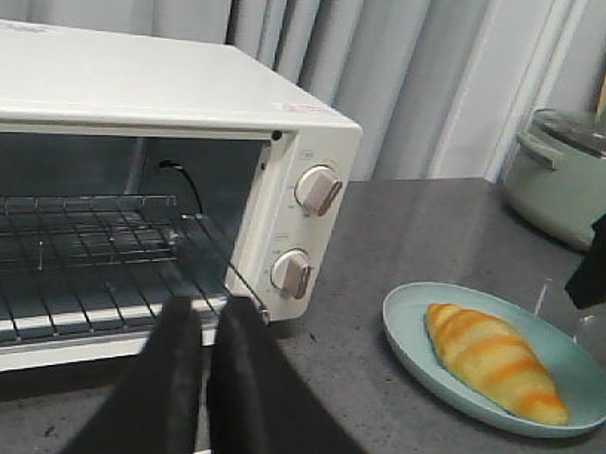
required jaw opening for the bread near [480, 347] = 2 in
